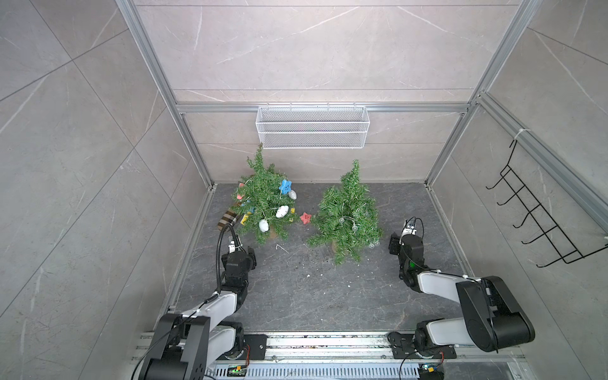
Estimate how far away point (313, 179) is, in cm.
127.4
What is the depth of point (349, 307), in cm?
83.4
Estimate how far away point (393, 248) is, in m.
0.852
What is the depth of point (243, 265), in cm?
70.6
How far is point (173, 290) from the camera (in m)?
0.923
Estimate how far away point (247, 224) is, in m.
0.854
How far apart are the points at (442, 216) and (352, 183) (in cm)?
71.5
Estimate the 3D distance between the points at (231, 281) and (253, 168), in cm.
36.3
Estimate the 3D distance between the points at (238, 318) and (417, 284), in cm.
60.9
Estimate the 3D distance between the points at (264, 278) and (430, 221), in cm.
79.1
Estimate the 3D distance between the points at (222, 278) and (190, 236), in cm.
49.2
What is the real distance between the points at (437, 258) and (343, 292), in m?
0.429
